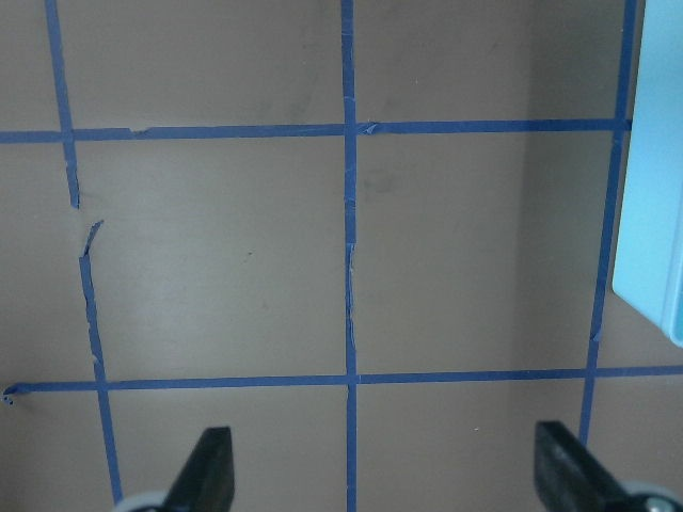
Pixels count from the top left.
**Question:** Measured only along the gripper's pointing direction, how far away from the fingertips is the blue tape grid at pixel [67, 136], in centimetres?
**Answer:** 28.6cm forward.

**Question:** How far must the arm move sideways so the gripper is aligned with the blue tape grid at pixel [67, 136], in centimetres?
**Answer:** 25.3cm left.

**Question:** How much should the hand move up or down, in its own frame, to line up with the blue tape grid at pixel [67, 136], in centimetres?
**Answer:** 13.1cm up.

